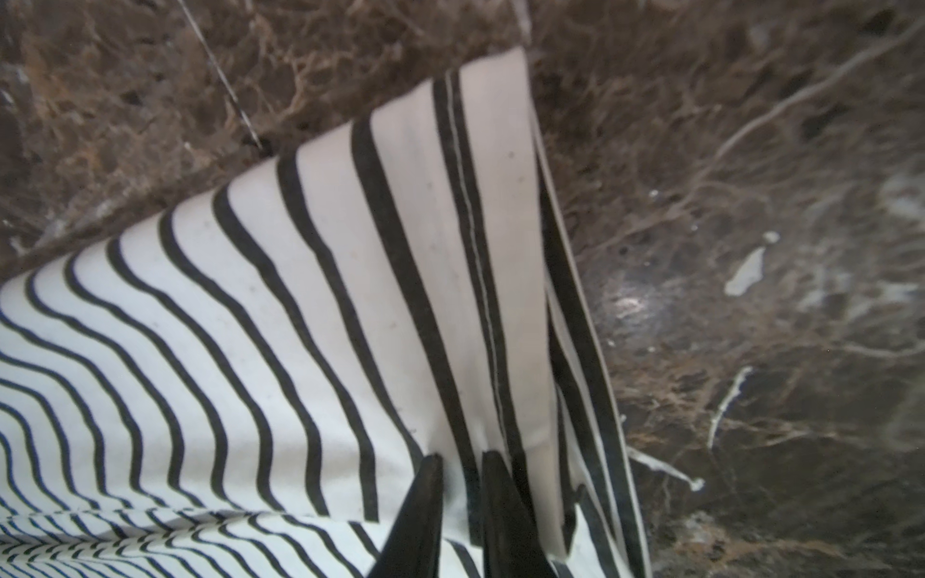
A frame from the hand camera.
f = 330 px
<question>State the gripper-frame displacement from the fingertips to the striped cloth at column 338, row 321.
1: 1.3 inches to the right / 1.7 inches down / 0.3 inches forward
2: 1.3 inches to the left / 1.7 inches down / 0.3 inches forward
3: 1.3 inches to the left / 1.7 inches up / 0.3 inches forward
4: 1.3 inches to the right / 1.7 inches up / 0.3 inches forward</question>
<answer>3: 1.3 inches to the left / 1.7 inches up / 0.3 inches forward</answer>
